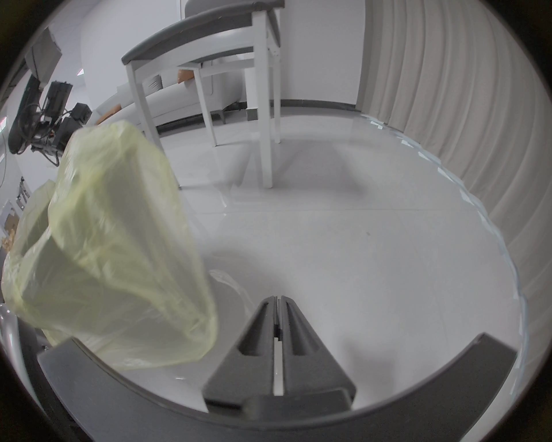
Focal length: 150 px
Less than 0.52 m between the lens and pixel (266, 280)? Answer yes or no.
Yes.
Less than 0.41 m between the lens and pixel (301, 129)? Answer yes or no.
No.
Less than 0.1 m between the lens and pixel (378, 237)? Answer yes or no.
No.
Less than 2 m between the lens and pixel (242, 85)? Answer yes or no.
Yes.
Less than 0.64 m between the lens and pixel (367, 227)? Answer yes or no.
Yes.
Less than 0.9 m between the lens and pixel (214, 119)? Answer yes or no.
No.
